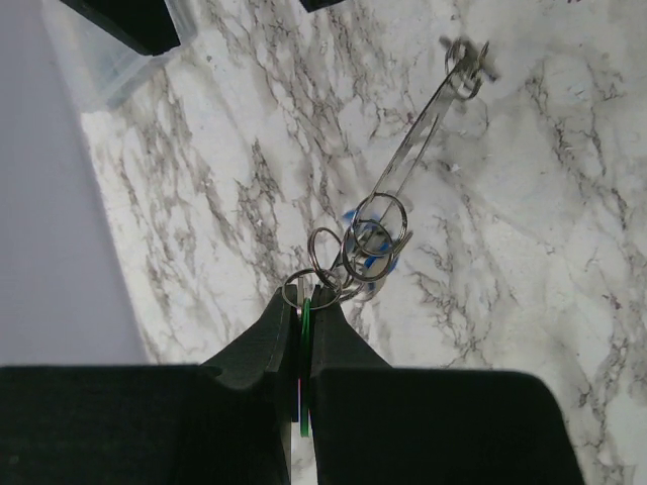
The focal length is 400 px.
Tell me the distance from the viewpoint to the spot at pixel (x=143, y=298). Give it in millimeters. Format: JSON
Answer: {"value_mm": 616}
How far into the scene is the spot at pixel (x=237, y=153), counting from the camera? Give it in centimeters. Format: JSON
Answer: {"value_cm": 44.0}
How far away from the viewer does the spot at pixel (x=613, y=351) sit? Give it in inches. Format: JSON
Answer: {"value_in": 11.8}
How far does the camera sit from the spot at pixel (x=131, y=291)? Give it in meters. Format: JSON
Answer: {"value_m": 0.628}
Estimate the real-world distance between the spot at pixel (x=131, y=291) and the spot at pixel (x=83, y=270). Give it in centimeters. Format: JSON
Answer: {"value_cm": 7.6}
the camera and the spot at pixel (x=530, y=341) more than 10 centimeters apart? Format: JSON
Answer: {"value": true}
